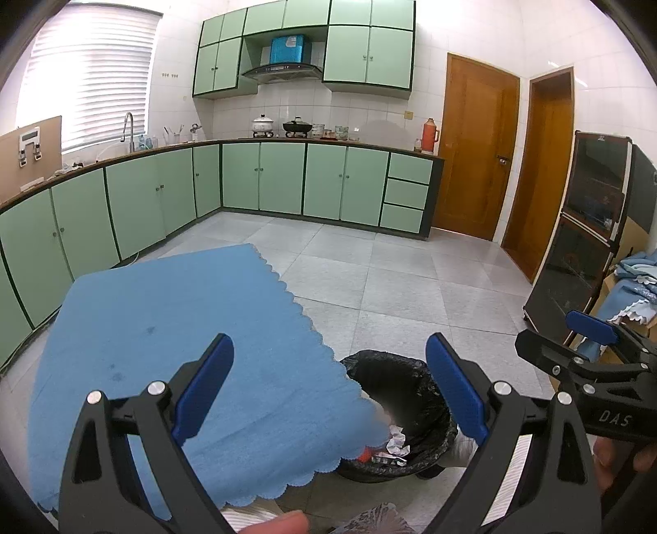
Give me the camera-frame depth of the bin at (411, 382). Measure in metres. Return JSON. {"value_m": 0.60}
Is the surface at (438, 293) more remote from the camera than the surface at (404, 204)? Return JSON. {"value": false}
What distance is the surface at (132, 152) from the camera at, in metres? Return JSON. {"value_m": 1.47}
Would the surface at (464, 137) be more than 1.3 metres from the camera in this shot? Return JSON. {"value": true}
